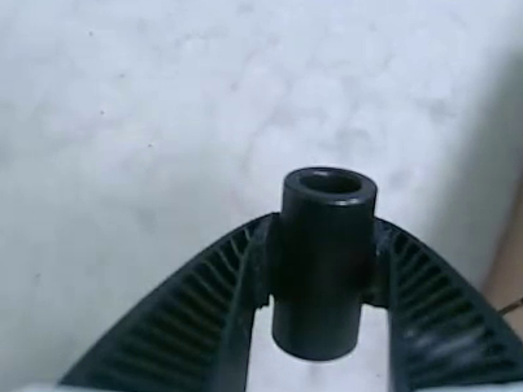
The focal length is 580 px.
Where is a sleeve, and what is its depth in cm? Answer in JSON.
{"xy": [325, 278], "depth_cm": 12.1}
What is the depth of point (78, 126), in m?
0.197
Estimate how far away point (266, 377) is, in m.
0.169
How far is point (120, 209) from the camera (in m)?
0.185
